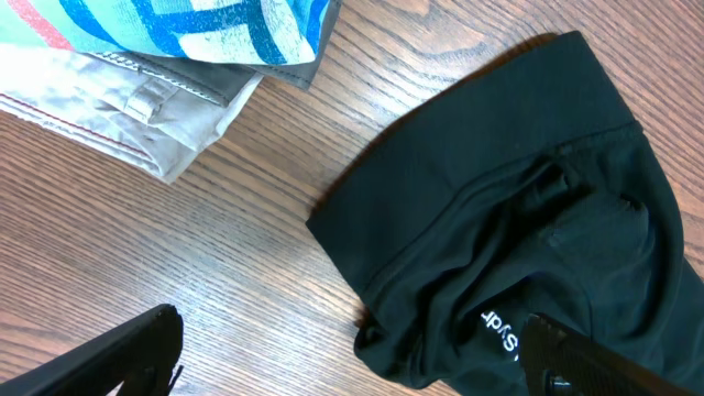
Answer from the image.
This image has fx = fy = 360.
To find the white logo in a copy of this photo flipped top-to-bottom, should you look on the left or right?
Right
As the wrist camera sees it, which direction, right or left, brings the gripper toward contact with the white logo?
Right
